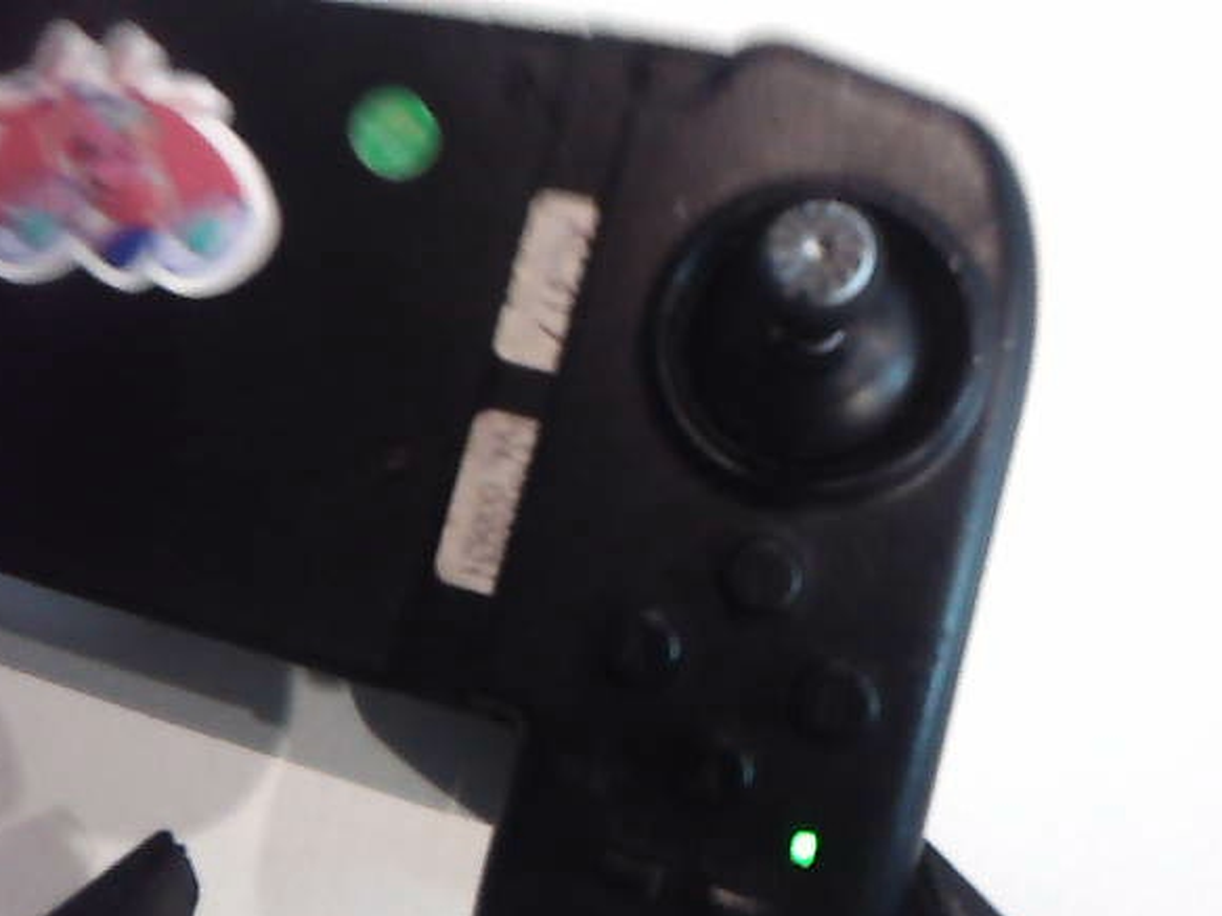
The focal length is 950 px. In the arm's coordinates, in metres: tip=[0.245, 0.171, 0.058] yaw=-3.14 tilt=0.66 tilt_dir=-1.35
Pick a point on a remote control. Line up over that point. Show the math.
Remote control: pixel (554, 382)
Going straight down, the gripper lands at: (545, 870)
Gap right in the image ≈ -0.001 m
Gap up in the image ≈ 0.050 m
Image right, in the arm's axes = (cos(yaw), sin(yaw)) = (cos(-3.14), sin(-3.14)) = (-1.000, -0.002)
Image up, in the arm's axes = (-sin(yaw), cos(yaw)) = (0.002, -1.000)
Move = gap right × image right + gap up × image up = -0.001 × (-1.000, -0.002) + 0.050 × (0.002, -1.000) = (0.001, -0.050) m
Target = tip + move = (0.245, 0.171) + (0.001, -0.050) = (0.246, 0.121) m
Length of the move = √(0.001² + (-0.050)²) = 0.050 m
Lined up to begin with (within 0.02 m)? 0.050 ≥ 0.02, so no
